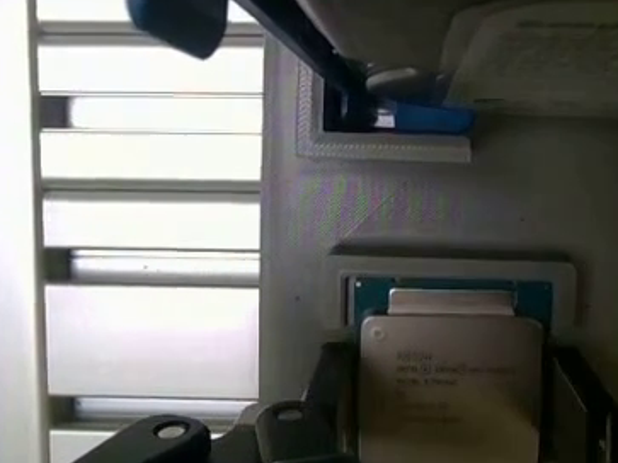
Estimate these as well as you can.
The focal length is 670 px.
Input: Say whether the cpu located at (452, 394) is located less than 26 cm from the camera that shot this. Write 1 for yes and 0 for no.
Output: 1
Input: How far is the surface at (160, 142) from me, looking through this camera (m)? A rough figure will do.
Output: Maybe 0.18 m.
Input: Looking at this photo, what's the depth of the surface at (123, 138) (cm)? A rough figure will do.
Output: 18 cm, roughly.
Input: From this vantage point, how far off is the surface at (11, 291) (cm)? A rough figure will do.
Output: Approximately 19 cm.
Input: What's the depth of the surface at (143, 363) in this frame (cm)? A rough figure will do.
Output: It's roughly 19 cm from the lens.
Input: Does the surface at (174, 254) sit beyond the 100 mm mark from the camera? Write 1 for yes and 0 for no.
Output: 1
